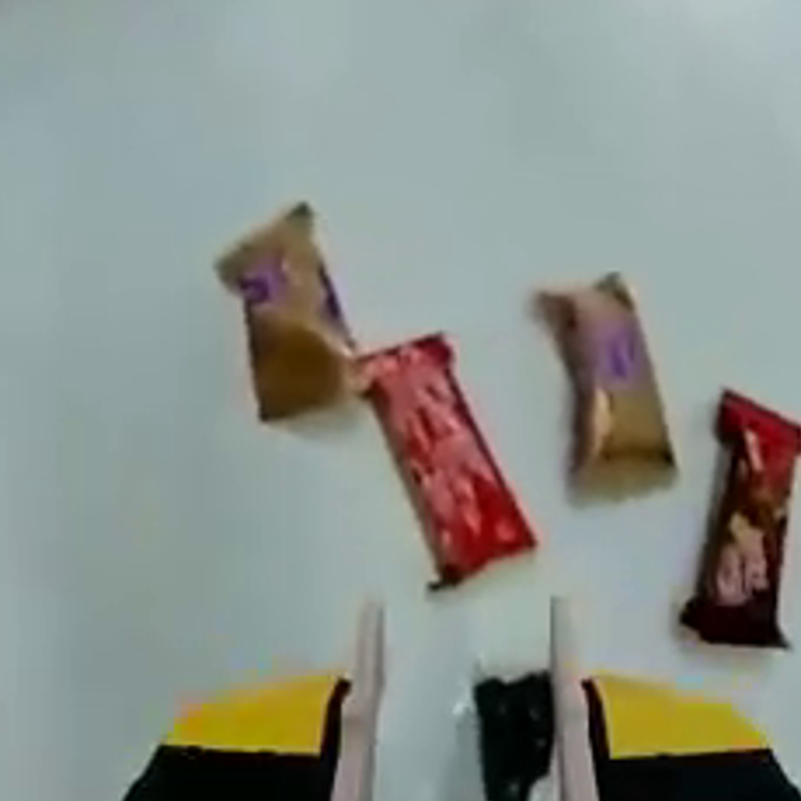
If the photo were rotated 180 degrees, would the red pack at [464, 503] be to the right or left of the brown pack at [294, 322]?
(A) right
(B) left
(B) left
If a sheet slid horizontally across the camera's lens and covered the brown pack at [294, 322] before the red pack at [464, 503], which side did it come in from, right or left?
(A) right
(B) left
(B) left
